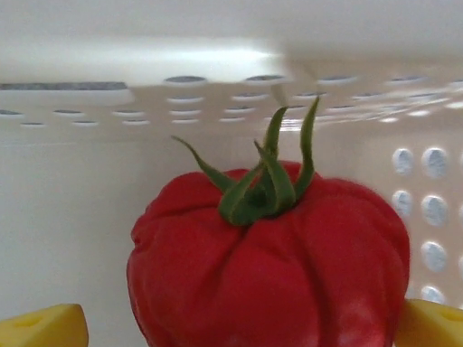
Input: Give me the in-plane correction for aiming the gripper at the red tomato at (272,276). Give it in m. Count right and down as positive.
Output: 0.006, -0.024
